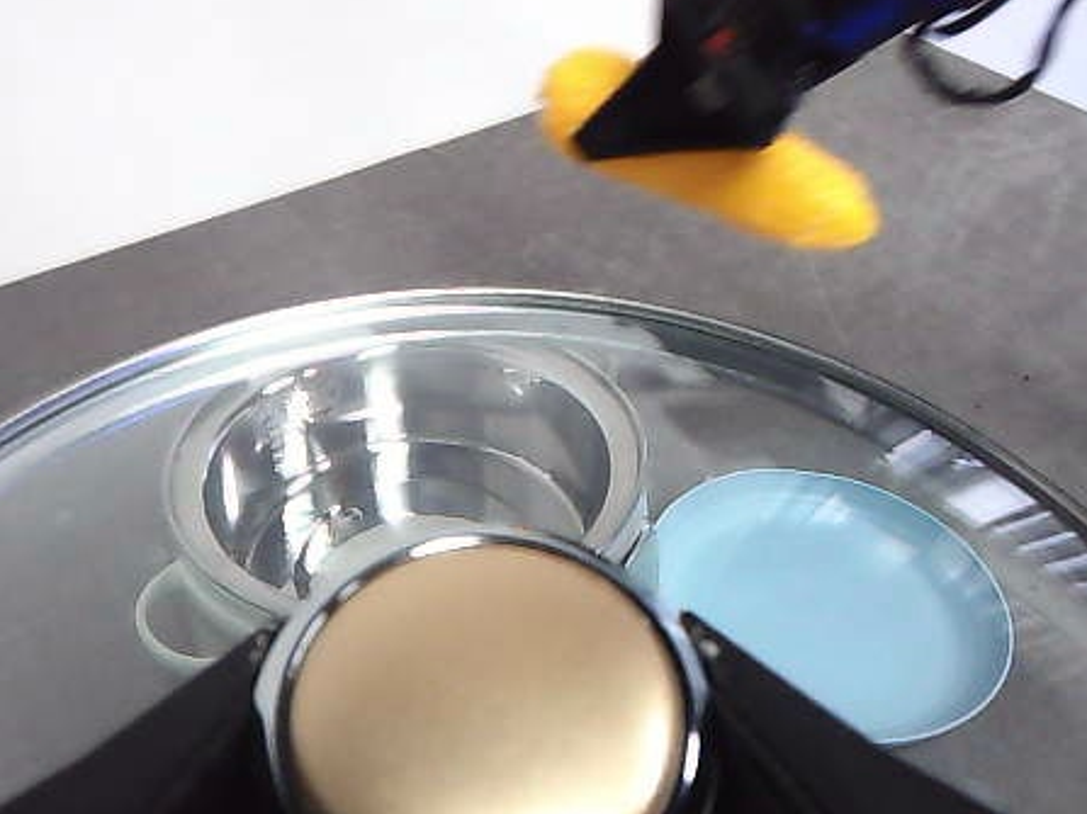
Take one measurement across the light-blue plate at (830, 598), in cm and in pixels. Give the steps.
Real size ≈ 19.8 cm
Edges: (688, 491), (997, 688)
Size in pixels = sqrt((997 - 688)^2 + (688 - 491)^2) = 366 px
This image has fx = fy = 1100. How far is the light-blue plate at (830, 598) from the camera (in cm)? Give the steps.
Depth = focal length * real size / size in pixels = 1100 * 19.8 / 366 = 59.5 cm
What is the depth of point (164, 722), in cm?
10.2
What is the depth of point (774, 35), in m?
0.388
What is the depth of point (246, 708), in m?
0.106
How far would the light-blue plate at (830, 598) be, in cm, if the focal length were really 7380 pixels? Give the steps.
Depth = focal length * real size / size in pixels = 7380 * 19.8 / 366 = 399.2 cm
